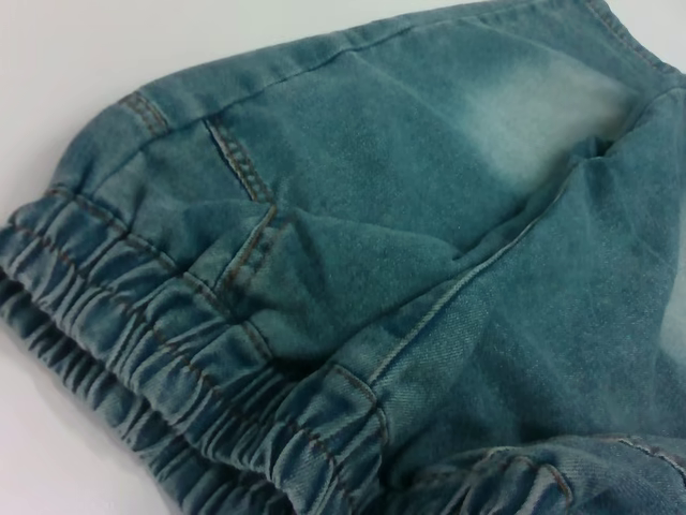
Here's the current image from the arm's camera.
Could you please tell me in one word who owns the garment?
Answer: Unknown
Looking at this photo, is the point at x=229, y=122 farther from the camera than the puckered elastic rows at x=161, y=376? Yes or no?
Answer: Yes
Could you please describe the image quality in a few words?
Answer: Slightly soft and grainy
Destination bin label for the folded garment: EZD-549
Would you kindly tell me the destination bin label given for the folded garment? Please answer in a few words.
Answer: Bin EZD-549
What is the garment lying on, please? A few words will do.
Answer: A plain white surface
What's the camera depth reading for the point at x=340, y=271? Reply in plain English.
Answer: Maybe 249 mm.
